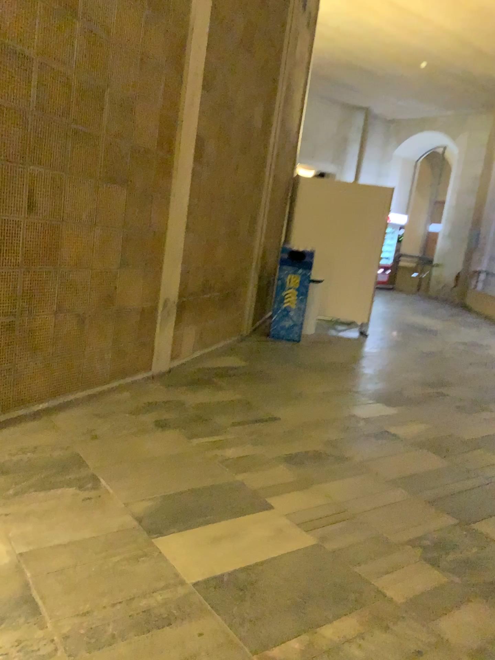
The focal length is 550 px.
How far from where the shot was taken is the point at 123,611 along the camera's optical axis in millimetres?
1638

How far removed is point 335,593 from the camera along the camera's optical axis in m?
1.86

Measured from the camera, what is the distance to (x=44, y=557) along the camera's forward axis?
6.00ft

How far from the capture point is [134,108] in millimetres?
3256

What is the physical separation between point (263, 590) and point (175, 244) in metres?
2.60

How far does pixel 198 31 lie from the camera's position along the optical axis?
12.0ft

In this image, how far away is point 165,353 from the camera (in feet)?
13.5

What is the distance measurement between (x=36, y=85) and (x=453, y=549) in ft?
9.18

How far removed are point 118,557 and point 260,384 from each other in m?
2.41

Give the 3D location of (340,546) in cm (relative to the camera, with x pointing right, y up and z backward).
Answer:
(37, -88, -214)

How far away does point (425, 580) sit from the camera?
2004mm

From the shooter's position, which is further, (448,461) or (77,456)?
(448,461)

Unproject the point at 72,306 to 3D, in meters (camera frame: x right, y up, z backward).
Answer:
(-1.00, 0.09, -3.12)

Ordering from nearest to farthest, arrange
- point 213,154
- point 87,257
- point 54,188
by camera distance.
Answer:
point 54,188 → point 87,257 → point 213,154

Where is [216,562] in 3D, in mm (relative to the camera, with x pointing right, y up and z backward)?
(-106, -848, -1936)

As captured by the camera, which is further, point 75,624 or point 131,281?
point 131,281

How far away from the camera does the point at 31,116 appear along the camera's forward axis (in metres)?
2.61

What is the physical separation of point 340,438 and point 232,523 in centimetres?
129

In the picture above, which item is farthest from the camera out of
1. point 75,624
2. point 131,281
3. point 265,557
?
point 131,281

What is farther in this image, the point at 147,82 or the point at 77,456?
the point at 147,82

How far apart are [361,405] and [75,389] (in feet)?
6.70

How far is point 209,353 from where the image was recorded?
4.83 meters

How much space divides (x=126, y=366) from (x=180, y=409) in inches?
21.9
